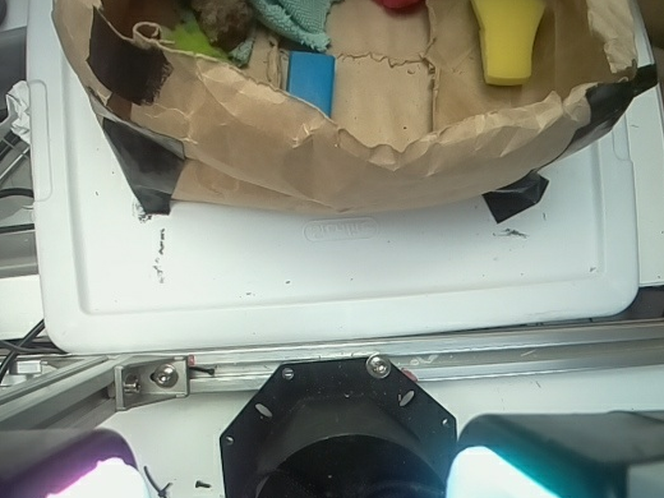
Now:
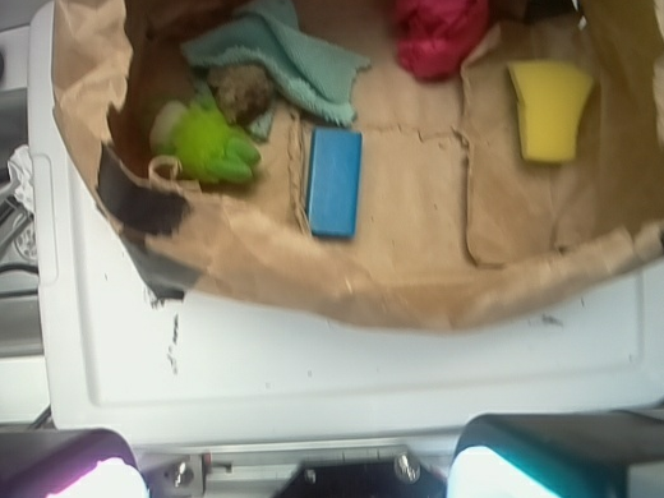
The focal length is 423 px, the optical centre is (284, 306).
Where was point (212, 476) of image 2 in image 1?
[196, 380]
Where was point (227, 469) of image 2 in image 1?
[211, 373]
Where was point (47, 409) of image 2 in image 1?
[41, 322]
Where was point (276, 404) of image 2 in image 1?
[257, 309]
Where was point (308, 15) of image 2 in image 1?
out of view
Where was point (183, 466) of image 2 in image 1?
[168, 369]
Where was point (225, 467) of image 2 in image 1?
[208, 372]
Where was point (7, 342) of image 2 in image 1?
[2, 261]
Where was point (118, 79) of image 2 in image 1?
out of view
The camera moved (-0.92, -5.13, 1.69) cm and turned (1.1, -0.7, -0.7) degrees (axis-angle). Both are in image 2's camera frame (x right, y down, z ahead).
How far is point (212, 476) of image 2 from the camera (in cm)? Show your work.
Same point in image 1: (196, 380)
Lens distortion: small
Corrected for the turn = (196, 380) rotated by (-1.1, 0.7, 0.7) degrees = (200, 387)
Shift in y = 387 − 476 = -89 px
Pixels from centre = 387 − 306 = 81 px
Depth = (focal length × move down − pixels from centre × move ahead) ÷ shift = (423 × (-5.13) − 81 × 1.69) ÷ (-89) = (-2169.99 − 136.89) ÷ (-89) = -2306.88 ÷ (-89) = 25.9 cm
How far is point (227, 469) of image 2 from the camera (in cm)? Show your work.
Same point in image 1: (211, 373)
Lens distortion: small
Corrected for the turn = (211, 373) rotated by (-1.1, 0.7, 0.7) degrees = (215, 380)
Shift in y = 380 − 469 = -89 px
Pixels from centre = 380 − 306 = 74 px
Depth = (focal length × move down − pixels from centre × move ahead) ÷ shift = (423 × (-5.13) − 74 × 1.69) ÷ (-89) = (-2169.99 − 125.06) ÷ (-89) = -2295.05 ÷ (-89) = 25.8 cm
